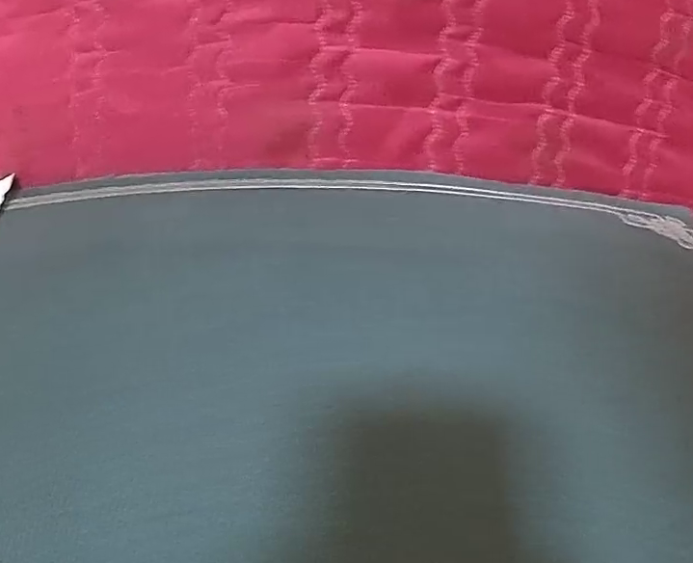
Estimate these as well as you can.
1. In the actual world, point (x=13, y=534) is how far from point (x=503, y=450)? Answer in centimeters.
19
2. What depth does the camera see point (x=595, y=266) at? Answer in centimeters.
39
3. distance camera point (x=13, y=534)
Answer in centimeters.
18
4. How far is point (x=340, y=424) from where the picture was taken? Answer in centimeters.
24
